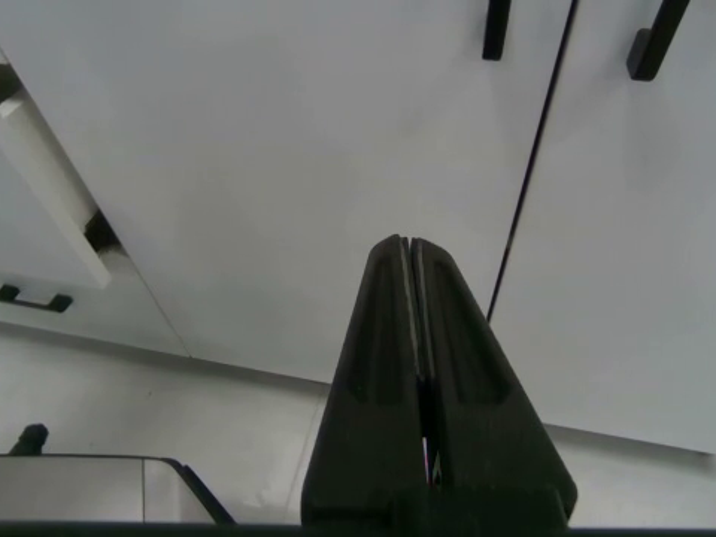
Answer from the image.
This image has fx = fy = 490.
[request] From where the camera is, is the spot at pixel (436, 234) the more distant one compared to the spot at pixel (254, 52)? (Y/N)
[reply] Y
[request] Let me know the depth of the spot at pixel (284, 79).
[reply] 0.340 meters, roughly.
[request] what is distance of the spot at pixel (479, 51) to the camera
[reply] I'd estimate 0.298 meters.
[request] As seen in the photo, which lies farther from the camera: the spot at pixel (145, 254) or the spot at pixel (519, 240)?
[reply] The spot at pixel (145, 254) sits farther back.
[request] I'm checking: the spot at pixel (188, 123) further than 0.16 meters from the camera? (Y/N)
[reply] Y
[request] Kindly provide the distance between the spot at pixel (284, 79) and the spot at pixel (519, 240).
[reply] Roughly 0.230 meters.
